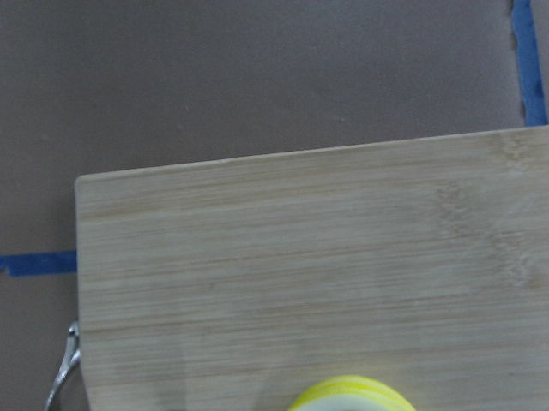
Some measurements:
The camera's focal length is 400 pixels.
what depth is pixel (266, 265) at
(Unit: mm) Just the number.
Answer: 173
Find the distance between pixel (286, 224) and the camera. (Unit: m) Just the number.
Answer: 0.174
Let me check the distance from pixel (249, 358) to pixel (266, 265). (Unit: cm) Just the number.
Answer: 4.0
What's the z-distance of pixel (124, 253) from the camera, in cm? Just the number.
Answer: 17.6
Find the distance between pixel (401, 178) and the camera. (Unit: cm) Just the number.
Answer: 17.5
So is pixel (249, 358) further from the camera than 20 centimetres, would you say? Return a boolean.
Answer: false
